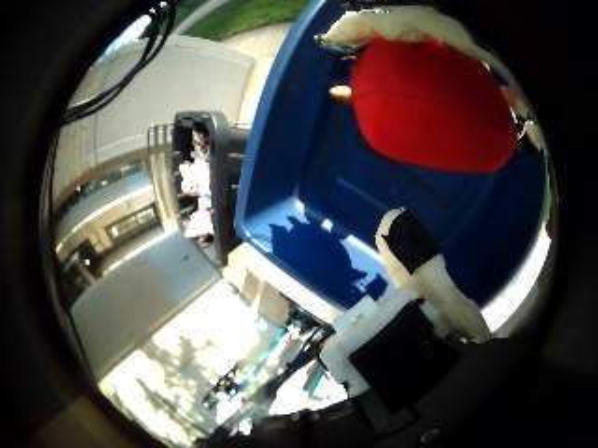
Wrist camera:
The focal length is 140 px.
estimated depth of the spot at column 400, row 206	5 in
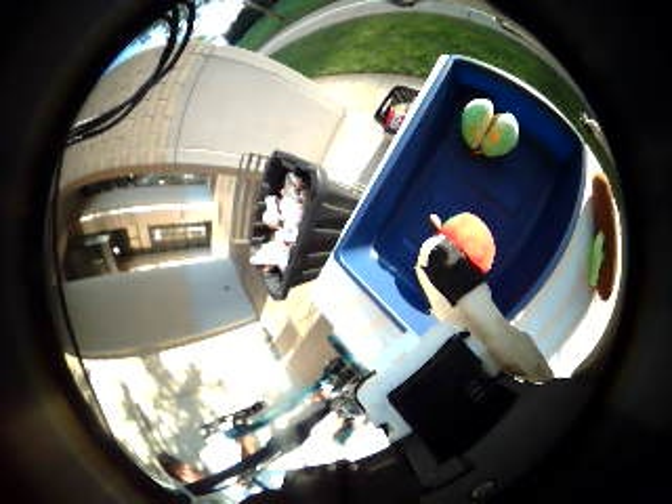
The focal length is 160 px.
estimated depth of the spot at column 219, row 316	101 in
